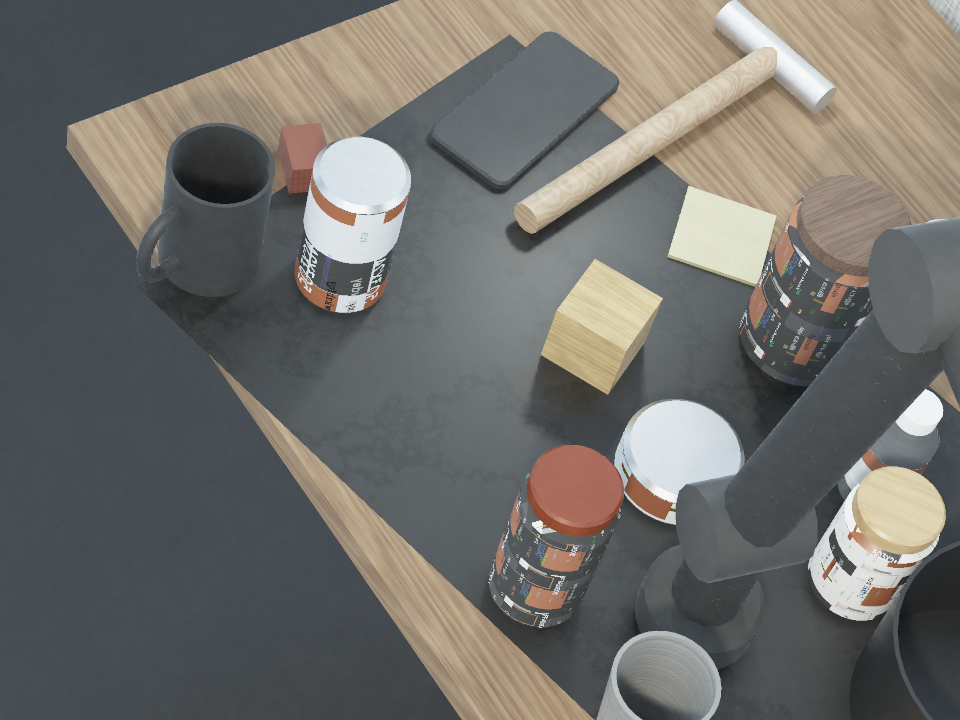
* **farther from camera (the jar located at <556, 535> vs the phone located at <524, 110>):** phone
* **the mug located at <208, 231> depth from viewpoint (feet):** 4.8
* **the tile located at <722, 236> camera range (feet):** 5.4
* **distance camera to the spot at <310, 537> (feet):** 7.9
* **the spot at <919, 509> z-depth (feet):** 4.6
